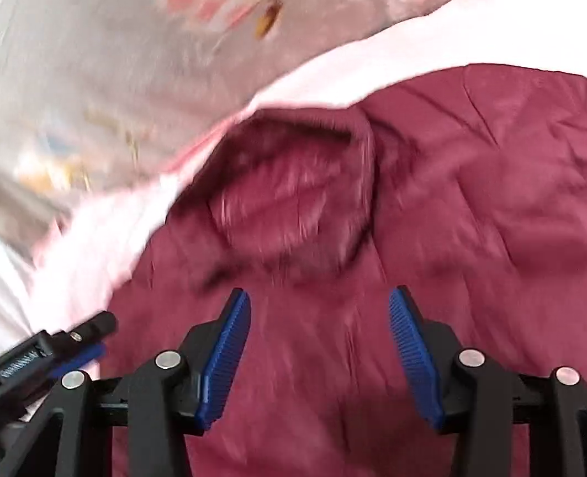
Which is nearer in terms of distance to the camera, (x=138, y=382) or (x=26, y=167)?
(x=138, y=382)

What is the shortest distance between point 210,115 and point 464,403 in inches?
17.81

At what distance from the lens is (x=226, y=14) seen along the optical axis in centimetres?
29.3

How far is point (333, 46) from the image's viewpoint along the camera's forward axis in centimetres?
35.0

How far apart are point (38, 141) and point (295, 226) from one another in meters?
0.505

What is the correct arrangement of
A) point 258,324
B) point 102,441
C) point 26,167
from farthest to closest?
point 26,167
point 258,324
point 102,441

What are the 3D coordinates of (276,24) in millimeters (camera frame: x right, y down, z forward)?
(-21, -228, 314)

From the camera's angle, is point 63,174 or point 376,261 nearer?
point 376,261

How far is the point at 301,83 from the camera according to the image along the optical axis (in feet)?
1.146

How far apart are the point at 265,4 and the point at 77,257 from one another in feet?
1.615

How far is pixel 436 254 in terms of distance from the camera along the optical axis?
164 mm

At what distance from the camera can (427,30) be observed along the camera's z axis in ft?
0.911

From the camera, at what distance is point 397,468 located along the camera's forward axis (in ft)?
0.413

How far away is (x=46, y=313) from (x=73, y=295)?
12.2 cm

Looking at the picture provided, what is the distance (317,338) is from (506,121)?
16.9 cm

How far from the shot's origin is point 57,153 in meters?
0.484

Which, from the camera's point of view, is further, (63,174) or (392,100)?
(63,174)

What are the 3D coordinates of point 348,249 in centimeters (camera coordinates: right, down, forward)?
(3.2, 0.7, 19.9)

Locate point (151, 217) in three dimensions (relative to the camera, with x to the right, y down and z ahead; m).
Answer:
(-0.213, -0.028, 0.478)

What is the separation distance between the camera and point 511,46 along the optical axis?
7.97 inches

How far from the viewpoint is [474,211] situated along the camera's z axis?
15.0cm

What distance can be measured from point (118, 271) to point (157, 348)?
0.208m

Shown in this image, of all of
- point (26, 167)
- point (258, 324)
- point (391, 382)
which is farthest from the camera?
point (26, 167)
